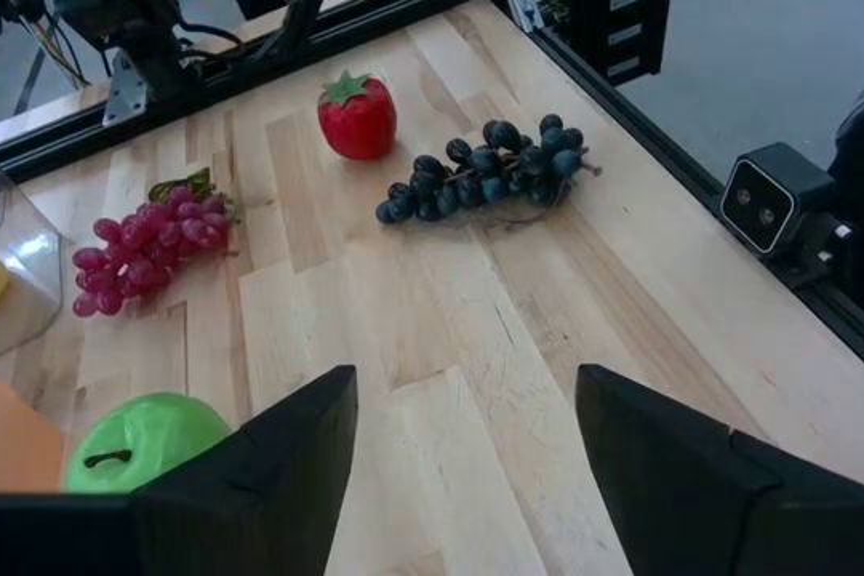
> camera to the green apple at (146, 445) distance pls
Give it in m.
It's roughly 0.248 m from the lens.
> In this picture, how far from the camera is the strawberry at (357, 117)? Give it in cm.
It's roughly 40.6 cm from the lens.
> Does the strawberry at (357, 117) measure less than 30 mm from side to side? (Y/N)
N
